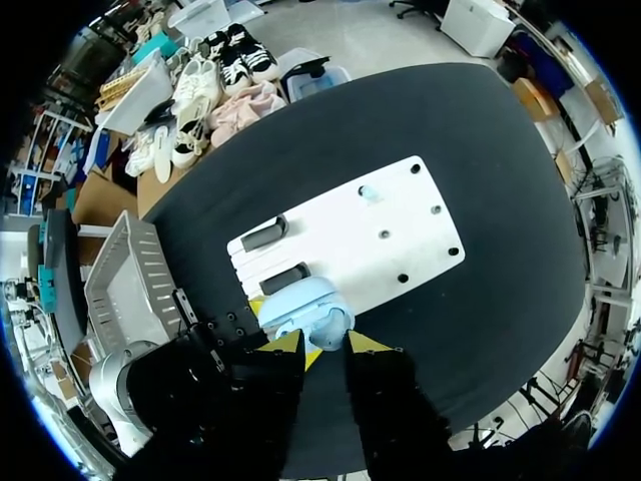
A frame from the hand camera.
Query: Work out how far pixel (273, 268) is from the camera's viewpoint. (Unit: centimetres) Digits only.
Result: 27.1
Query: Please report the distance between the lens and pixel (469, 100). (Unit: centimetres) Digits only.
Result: 24.4
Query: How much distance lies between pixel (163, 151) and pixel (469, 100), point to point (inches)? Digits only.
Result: 35.3
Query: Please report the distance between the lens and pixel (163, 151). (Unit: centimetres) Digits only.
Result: 53.2
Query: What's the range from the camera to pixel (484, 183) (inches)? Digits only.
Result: 9.7
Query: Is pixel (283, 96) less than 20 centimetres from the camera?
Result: No
